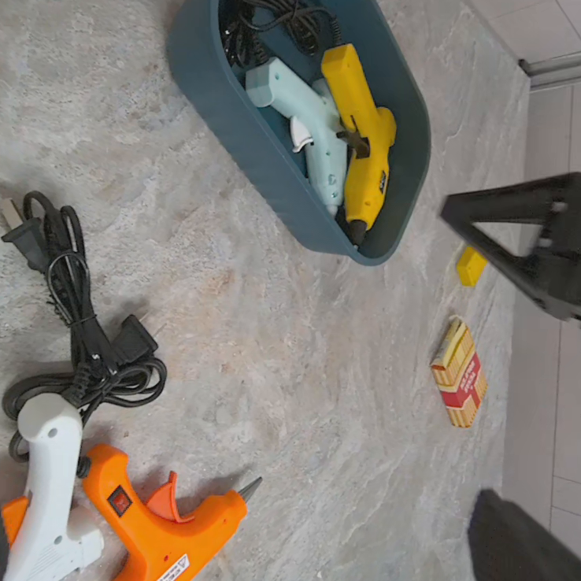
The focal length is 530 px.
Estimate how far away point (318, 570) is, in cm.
45.4
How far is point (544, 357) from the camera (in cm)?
76.3
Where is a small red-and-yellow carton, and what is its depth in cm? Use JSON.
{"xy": [459, 375], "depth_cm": 59.9}
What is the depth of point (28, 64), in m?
0.294
